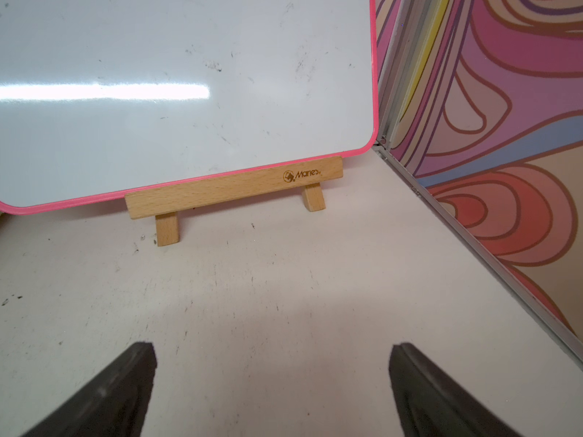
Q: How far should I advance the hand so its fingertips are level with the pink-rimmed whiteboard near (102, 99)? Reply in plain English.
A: To be level with the pink-rimmed whiteboard near (102, 99), the gripper must still advance 5.7 inches.
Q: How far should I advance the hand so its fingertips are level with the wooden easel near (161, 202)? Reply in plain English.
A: To be level with the wooden easel near (161, 202), the gripper must still advance 4.8 inches.
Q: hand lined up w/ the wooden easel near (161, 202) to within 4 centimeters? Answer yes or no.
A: no
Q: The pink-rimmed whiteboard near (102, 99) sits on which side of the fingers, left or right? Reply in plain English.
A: To bring the tool in line with the pink-rimmed whiteboard near (102, 99), nudge it left.
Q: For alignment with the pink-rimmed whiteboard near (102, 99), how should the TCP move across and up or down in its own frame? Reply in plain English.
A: Aligning the claw with the pink-rimmed whiteboard near (102, 99) in the end effector's frame takes 5.4 inches to the left and 3.1 inches up.
